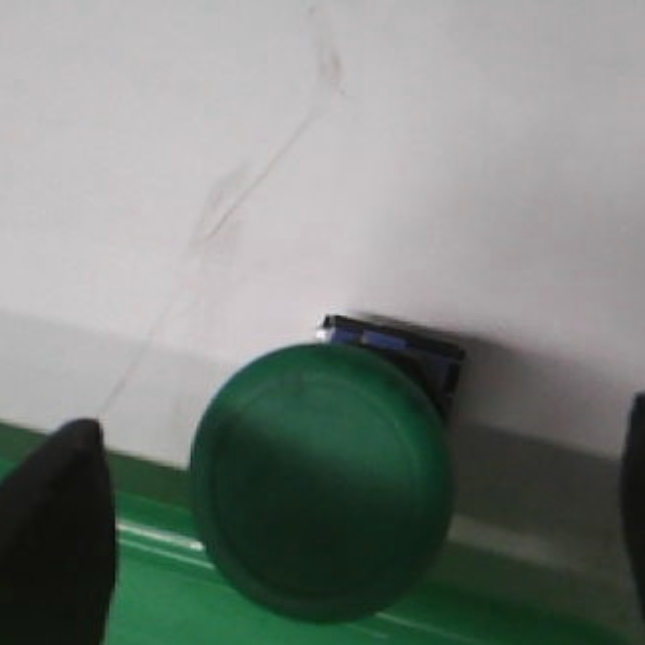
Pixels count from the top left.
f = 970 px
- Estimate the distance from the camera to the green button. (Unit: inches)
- 5 in
